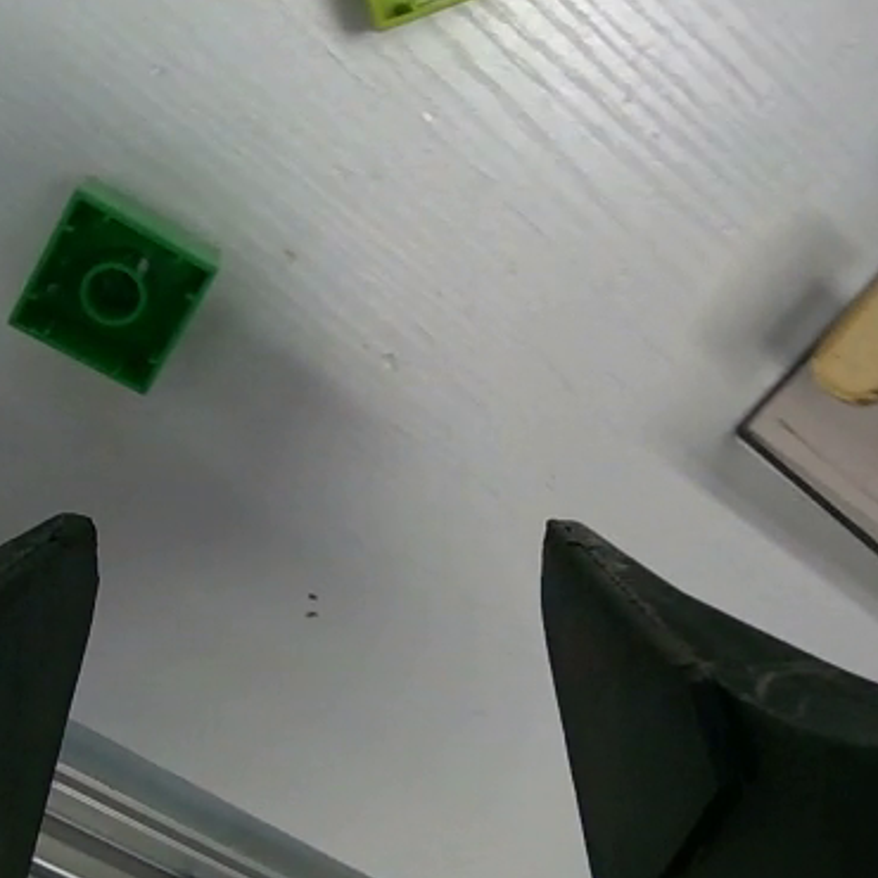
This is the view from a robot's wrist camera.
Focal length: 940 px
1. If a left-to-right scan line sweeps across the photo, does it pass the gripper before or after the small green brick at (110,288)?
after
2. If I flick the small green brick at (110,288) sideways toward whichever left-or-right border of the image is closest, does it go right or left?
left
